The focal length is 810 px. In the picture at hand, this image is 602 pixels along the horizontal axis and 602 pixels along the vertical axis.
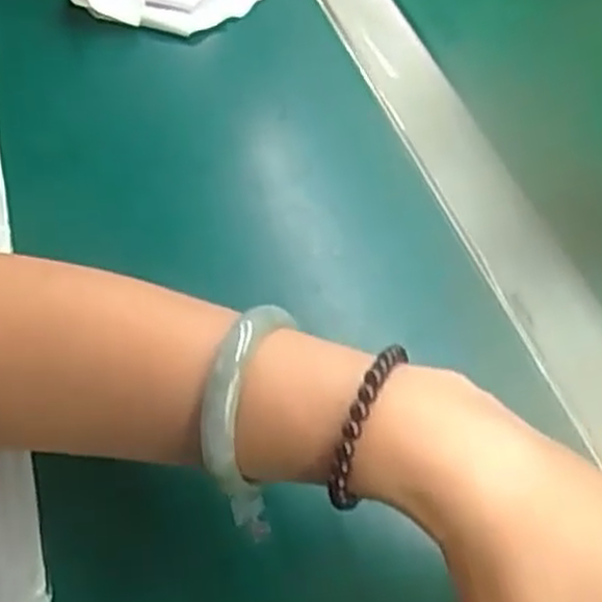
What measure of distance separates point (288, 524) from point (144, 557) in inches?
2.25

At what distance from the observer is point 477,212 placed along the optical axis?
0.52 m

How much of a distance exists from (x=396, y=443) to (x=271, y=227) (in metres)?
0.26

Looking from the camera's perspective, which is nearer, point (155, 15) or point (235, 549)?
point (235, 549)

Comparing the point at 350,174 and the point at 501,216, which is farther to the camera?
the point at 501,216

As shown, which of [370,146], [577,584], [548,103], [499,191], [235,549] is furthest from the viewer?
[548,103]

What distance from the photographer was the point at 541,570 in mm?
234

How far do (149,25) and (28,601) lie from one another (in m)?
0.32

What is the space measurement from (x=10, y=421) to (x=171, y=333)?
7.1 cm

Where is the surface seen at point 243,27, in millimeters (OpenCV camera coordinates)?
(-34, -163, 470)

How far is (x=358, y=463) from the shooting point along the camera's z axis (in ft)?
0.81

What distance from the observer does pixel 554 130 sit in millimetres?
616

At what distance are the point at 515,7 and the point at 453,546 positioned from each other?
18.94 inches

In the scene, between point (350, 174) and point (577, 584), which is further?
point (350, 174)

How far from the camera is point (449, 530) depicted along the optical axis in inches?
9.55

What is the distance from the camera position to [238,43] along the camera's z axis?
46.5 centimetres

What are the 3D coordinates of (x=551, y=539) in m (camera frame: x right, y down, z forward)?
(0.066, 0.062, 0.235)

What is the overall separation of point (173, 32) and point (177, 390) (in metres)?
0.27

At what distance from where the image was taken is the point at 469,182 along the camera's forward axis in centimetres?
51.3

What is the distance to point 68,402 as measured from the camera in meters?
0.29

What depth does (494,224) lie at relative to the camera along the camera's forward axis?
0.52m

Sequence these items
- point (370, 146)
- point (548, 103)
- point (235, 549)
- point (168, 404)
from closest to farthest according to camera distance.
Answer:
point (168, 404)
point (235, 549)
point (370, 146)
point (548, 103)

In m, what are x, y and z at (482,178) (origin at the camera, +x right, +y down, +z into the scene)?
(0.113, -0.078, 0.517)
